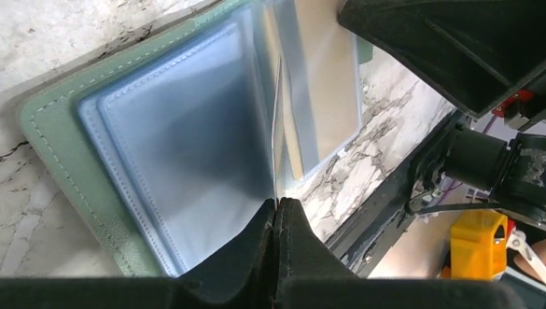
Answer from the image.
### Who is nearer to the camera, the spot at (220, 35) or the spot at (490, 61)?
The spot at (220, 35).

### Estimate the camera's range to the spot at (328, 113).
~207 millimetres.

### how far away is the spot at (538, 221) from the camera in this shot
~380 millimetres.

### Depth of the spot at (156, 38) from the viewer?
~124 millimetres.

